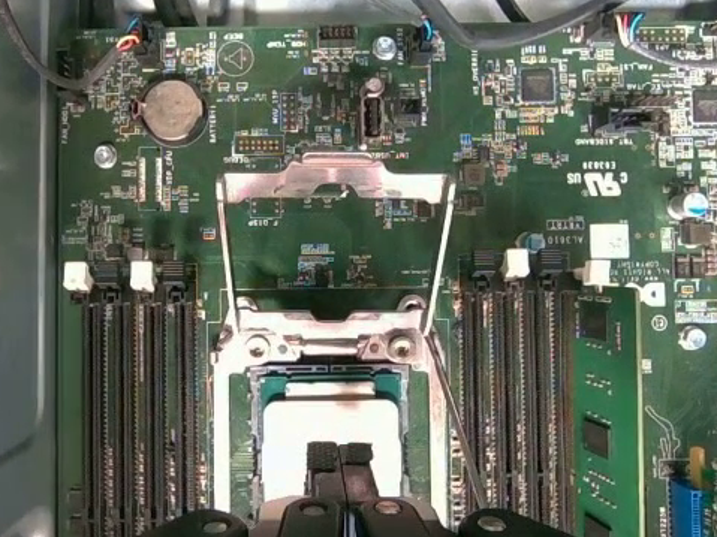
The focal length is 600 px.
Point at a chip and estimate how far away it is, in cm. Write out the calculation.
Pixel: (707, 96)
Edges: (709, 86), (709, 123)
Size in pixels = 123 - 86 = 37 px
Actual size ≈ 1.3 cm
Depth = focal length · actual size / size in pixels = 600 · 1.3 / 37 = 21.1 cm
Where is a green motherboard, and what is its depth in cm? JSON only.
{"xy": [600, 171], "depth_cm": 19.9}
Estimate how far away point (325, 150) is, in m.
0.197
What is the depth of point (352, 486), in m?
0.129
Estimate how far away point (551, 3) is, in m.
0.215
